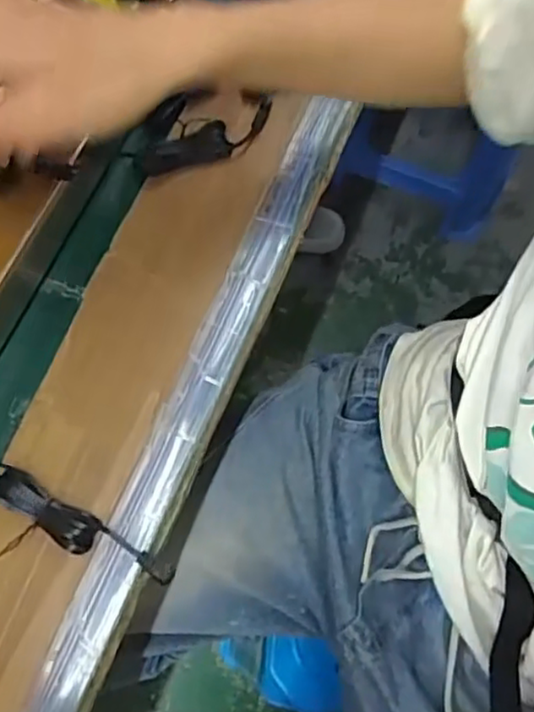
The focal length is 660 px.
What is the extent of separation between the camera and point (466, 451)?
457 millimetres

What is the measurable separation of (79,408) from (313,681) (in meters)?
0.41

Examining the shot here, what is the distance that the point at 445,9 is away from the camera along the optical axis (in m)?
0.39

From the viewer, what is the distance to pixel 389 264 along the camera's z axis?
125.7 cm

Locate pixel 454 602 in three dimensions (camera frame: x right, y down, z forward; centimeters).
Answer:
(14.0, 18.2, 50.5)

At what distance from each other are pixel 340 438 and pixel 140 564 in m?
0.21

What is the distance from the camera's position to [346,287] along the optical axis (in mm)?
1240

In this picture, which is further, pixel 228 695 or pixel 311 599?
pixel 228 695

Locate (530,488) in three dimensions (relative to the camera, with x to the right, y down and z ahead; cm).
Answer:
(14.1, 7.0, 35.8)

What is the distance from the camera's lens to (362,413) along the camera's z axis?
564 mm

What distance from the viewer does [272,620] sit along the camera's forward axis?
2.050 feet

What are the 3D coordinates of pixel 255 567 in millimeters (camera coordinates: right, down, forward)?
(-10, 186, 599)

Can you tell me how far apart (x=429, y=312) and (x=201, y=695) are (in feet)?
2.48

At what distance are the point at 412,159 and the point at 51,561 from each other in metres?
0.94

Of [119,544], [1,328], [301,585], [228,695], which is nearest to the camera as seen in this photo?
[119,544]

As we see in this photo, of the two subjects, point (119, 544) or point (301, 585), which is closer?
point (119, 544)

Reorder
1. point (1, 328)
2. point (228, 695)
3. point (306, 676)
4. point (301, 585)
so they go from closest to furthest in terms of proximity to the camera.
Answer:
point (1, 328), point (301, 585), point (306, 676), point (228, 695)

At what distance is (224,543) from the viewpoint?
0.58m

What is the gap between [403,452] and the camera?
53.3 centimetres

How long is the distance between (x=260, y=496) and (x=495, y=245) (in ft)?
2.87

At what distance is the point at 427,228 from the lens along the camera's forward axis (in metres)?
1.24

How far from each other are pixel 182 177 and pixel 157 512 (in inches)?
9.67

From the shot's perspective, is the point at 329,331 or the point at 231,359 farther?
the point at 329,331
